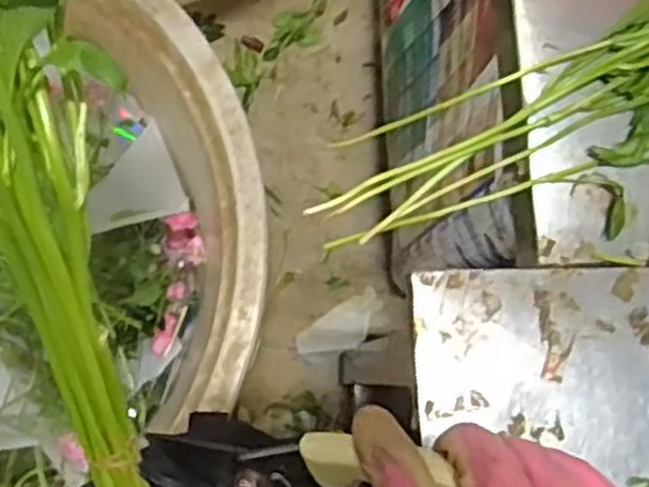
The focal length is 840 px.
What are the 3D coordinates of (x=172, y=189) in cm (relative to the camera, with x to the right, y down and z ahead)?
(-19.4, -6.9, 104.8)

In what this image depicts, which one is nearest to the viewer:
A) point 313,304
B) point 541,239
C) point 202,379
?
point 541,239

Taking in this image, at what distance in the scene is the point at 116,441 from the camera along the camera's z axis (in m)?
0.35

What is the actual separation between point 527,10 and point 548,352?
257mm

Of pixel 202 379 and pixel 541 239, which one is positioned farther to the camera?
pixel 202 379

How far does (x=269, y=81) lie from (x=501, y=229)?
2.536ft

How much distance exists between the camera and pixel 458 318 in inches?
23.18

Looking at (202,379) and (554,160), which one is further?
(202,379)

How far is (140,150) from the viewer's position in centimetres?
103.8

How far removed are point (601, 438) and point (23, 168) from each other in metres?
0.43

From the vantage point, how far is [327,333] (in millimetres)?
1315

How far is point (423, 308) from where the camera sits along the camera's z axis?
0.59 meters

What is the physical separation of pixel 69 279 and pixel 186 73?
551 mm

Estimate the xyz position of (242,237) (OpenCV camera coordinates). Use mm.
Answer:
(-80, -7, 794)

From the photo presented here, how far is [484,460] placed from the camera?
1.017ft

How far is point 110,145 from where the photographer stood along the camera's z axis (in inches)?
44.19

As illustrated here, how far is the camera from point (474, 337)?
58.7cm

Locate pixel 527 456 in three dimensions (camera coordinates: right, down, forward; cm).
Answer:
(7.2, 7.6, 31.4)

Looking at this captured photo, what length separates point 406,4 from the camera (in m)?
1.14

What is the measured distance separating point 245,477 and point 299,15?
1.20m

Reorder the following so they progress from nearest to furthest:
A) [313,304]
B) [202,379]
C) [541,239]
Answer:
[541,239] → [202,379] → [313,304]

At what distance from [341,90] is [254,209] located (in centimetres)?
67.4
